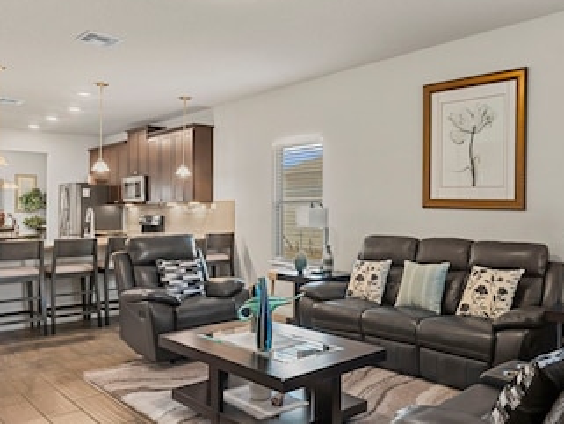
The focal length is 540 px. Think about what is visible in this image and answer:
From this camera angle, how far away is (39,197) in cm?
1153

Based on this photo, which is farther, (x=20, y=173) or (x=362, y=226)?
(x=20, y=173)

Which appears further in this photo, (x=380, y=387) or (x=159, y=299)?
(x=159, y=299)

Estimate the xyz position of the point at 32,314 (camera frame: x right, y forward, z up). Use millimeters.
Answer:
(-2739, 6225, -1127)

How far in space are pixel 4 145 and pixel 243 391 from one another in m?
9.08

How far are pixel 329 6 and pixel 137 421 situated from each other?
3200 mm

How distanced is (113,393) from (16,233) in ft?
25.8

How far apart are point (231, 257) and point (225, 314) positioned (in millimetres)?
2542

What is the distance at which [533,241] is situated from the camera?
429 cm

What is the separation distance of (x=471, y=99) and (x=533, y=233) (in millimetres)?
1301

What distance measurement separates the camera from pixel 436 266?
4.52 metres

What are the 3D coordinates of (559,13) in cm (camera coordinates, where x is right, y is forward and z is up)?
(219, 407, 156)

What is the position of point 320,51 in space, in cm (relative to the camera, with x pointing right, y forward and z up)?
(39, 525, 156)

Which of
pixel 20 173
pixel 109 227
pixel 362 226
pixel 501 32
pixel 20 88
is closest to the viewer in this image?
pixel 501 32

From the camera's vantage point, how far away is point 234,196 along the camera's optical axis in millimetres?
7695

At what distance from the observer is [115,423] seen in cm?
351

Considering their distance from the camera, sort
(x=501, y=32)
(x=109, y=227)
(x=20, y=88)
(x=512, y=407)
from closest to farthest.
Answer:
1. (x=512, y=407)
2. (x=501, y=32)
3. (x=20, y=88)
4. (x=109, y=227)

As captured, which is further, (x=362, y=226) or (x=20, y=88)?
(x=20, y=88)

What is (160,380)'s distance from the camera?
4.26 meters

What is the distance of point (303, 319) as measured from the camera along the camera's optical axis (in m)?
5.06

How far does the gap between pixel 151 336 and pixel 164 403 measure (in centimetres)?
94

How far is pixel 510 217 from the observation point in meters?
4.46

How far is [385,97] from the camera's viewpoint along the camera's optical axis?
5.51 meters
